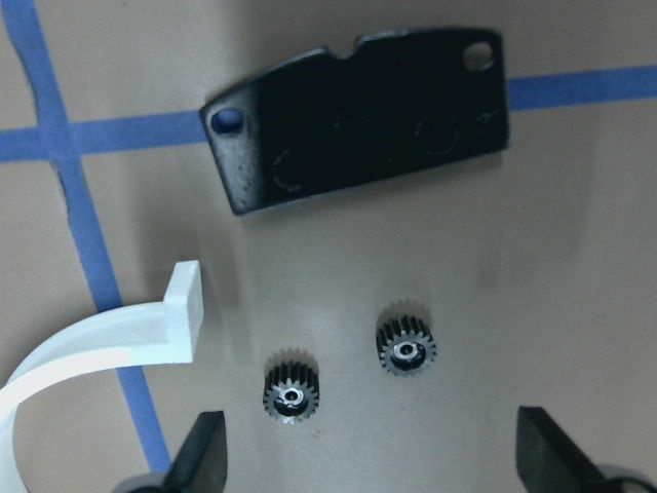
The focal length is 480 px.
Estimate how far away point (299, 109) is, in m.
0.140
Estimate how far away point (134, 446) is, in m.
0.203
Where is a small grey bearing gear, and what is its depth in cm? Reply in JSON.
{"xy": [291, 400], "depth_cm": 19.0}
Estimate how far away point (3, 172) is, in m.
0.153
